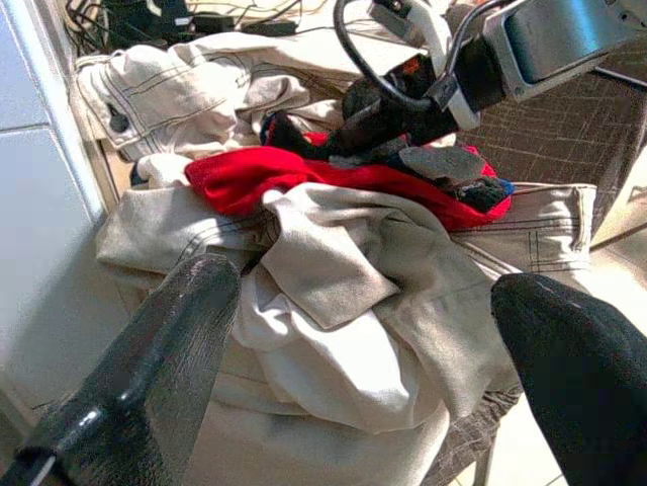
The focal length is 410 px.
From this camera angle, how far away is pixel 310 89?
1.419ft

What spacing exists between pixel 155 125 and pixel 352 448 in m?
0.322

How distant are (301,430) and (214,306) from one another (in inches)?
10.23

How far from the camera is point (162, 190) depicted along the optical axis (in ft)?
0.926

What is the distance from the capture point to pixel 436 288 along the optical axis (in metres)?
0.268

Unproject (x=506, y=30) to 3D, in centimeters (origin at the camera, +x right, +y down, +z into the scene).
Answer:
(10.7, -12.8, 23.8)

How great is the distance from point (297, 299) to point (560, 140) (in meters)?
0.419

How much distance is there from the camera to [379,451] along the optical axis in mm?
332

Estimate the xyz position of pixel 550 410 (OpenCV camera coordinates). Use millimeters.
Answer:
(44, 32, 79)

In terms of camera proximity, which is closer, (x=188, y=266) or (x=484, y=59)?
(x=188, y=266)

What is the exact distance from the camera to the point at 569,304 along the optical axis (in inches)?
2.94

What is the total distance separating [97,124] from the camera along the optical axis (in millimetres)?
356

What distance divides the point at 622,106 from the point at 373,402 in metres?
0.424

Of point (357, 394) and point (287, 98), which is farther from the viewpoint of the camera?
point (287, 98)

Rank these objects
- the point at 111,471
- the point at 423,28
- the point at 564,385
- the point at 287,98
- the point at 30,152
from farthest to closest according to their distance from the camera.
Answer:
the point at 287,98
the point at 30,152
the point at 423,28
the point at 564,385
the point at 111,471

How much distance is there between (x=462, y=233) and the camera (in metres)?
0.360

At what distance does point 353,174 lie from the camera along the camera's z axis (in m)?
0.284

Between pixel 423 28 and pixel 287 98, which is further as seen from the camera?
pixel 287 98

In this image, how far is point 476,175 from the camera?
294 millimetres

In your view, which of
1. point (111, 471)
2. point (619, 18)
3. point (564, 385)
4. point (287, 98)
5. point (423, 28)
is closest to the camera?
point (111, 471)

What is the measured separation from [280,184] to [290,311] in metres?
0.081

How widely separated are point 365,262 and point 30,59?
275mm

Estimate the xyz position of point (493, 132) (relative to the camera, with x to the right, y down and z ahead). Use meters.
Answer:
(0.235, -0.160, 0.567)
